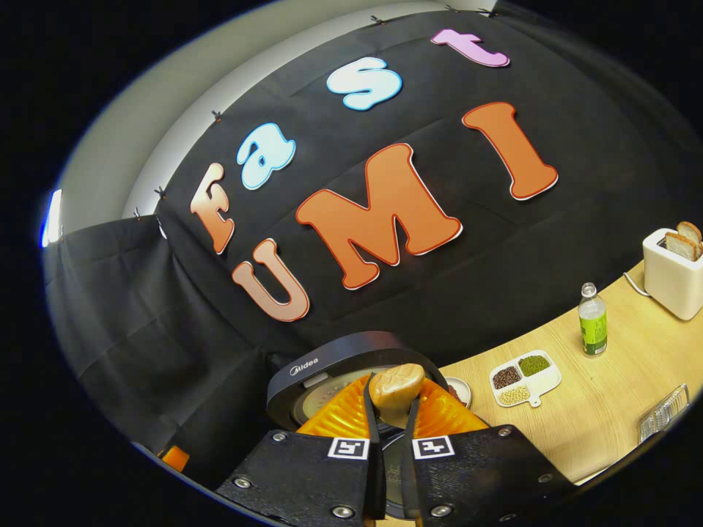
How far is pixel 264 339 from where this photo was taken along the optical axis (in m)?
0.922

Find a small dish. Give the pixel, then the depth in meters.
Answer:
(460, 388), 0.477 meters

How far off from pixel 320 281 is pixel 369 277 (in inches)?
6.43

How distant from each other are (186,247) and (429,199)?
3.585 ft

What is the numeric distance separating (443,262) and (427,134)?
38.1 cm

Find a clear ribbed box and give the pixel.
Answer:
(663, 412)

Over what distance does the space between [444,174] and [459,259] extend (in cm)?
24.8

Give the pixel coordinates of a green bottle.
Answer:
(592, 330)

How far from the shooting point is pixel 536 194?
1.393 feet

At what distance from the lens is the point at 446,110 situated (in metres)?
0.440

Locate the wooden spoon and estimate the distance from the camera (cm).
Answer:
(396, 387), 10.0 cm

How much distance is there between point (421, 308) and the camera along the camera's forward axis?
0.636 m

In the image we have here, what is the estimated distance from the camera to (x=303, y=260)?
0.722m

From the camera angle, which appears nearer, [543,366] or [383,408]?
[383,408]

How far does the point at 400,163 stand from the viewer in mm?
529

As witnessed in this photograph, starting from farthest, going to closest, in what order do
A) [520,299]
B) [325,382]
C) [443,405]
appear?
[520,299]
[325,382]
[443,405]

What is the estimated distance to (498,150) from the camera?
0.428 metres

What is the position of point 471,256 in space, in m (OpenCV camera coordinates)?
(0.302, -0.023, 0.538)

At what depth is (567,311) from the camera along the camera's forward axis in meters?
0.459

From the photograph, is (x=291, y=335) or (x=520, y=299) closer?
(x=520, y=299)

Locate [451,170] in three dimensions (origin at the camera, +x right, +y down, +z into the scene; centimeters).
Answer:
(23.3, -26.1, 49.1)
